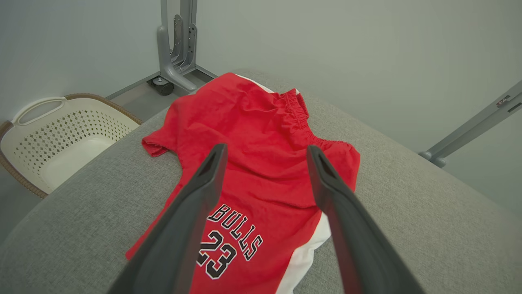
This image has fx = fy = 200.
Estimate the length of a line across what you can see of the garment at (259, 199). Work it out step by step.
True span ~ 22.1 cm
Endpoints: (145, 137), (328, 237)
Span in the image = sqrt((328 - 145)**2 + (237 - 137)**2) = 209 px
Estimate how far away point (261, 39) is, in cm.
56.5
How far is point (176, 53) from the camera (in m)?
0.657
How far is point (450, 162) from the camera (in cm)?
64.2
